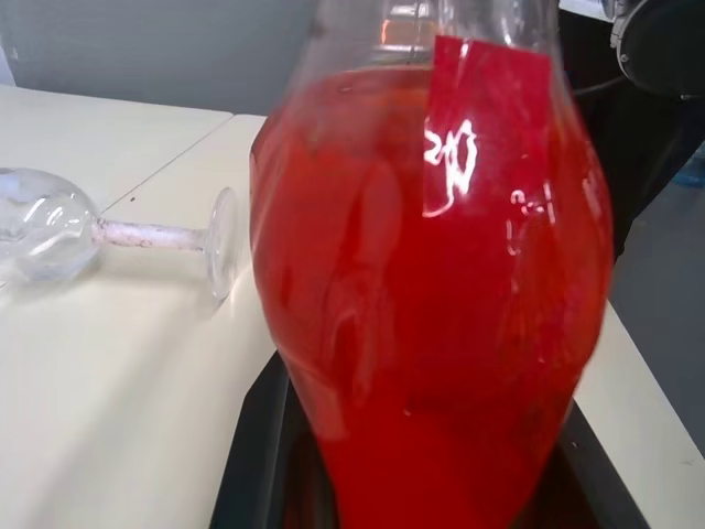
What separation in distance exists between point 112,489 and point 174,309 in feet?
0.350

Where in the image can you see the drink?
(431, 330)

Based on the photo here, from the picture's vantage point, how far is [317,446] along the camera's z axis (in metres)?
0.061

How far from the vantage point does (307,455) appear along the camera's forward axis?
0.061m

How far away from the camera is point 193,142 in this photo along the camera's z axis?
48.0 cm

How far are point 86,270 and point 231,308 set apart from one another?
0.336 feet

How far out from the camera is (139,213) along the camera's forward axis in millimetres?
339

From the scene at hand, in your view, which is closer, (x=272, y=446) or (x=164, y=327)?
(x=272, y=446)

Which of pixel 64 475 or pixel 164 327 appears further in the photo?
pixel 164 327

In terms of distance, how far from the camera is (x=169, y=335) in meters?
0.240

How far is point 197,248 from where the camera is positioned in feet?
0.873

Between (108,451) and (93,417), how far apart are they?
0.022 metres

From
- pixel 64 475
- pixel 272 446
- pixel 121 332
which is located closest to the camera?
pixel 272 446

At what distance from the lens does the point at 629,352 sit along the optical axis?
26.2 cm

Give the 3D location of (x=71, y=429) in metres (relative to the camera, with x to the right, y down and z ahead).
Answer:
(-0.127, 0.074, 0.191)

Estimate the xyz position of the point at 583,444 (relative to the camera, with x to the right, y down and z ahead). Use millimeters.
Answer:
(34, 27, 64)

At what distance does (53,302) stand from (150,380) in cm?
9.0

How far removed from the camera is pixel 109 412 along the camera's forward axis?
0.200 m
